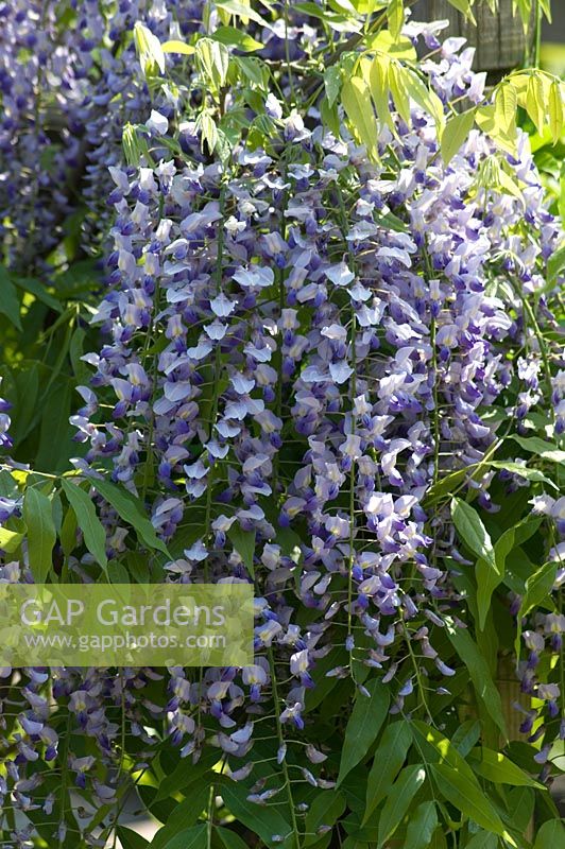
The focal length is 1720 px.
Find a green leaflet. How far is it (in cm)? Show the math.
Position in the image: (478, 673)
Opposite edges: (449, 620), (506, 737)
Span in pixels = sqrt((506 - 449)**2 + (737 - 620)**2) = 130 px
True span ~ 7.3 cm
Distance = focal length * true span / span in pixels = 1720 * 7.3 / 130 = 96.6 cm
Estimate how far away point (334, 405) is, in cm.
96.4
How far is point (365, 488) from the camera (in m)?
0.96
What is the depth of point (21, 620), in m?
0.95
